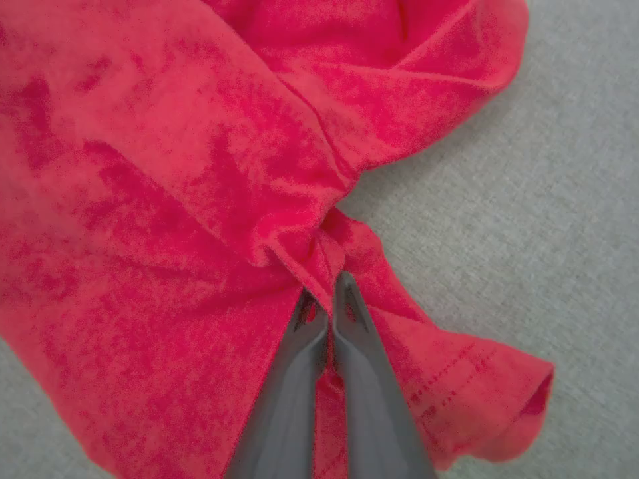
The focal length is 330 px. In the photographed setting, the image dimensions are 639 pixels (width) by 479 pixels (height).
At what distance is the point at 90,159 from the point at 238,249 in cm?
6.1

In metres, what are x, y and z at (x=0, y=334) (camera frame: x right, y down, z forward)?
(-0.105, 0.031, 0.108)

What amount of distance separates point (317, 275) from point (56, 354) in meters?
0.09

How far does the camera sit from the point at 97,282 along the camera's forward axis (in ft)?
0.36

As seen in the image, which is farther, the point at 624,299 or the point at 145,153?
the point at 624,299

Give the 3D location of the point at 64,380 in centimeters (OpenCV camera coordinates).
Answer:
(-8.2, 4.5, 10.5)

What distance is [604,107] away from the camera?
0.491 ft

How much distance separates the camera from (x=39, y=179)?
4.35 inches

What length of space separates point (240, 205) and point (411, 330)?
6.8 centimetres

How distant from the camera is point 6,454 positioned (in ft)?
0.35

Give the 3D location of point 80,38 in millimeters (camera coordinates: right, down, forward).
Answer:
(-86, -72, 117)

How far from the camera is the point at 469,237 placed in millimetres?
128

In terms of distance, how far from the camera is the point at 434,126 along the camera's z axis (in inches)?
4.51

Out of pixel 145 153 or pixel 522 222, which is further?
pixel 522 222

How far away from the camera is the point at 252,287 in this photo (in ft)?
0.36

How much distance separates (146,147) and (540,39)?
0.607 ft

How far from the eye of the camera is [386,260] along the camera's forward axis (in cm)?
11.4

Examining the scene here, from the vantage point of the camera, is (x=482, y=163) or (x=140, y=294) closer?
(x=140, y=294)

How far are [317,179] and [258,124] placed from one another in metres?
0.03

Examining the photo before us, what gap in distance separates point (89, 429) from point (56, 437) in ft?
0.06

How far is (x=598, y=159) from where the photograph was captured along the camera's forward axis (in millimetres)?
142
